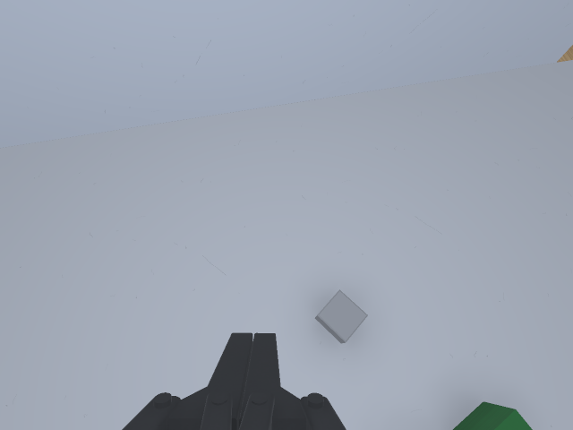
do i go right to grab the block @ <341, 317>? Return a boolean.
True

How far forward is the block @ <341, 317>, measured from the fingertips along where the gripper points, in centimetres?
12.3 centimetres.

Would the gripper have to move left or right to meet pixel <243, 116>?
Left.

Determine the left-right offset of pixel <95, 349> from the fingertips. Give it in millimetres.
146 millimetres to the left.

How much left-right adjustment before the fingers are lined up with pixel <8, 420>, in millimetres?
203 millimetres to the left.

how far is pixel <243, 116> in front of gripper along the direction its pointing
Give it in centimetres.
25.2 centimetres.

